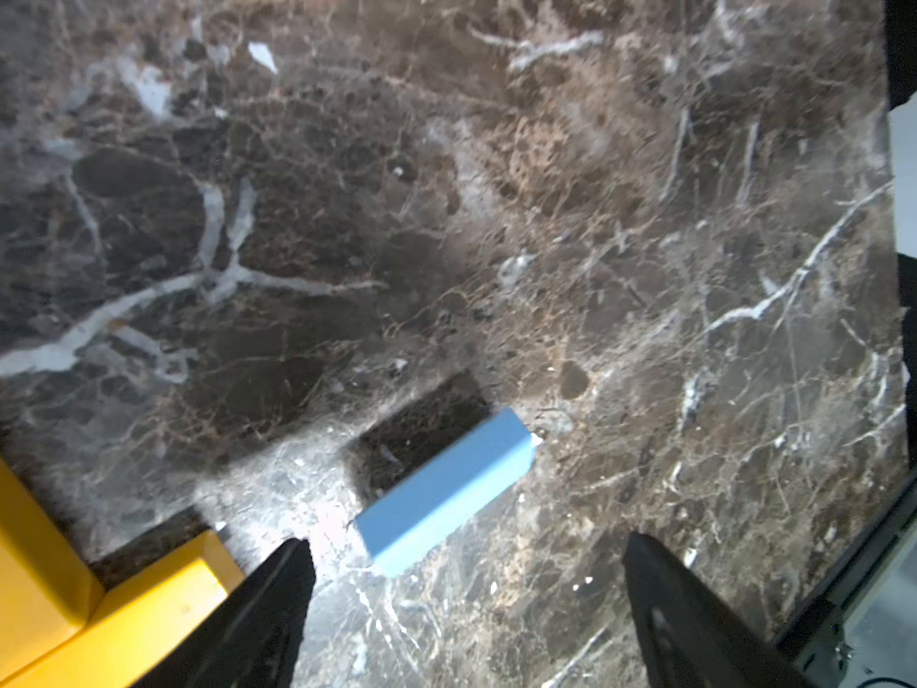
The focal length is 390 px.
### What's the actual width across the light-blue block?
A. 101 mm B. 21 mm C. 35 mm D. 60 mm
B

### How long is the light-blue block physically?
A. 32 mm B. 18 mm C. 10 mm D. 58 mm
D

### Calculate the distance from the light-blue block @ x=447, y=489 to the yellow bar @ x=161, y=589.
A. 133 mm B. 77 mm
B

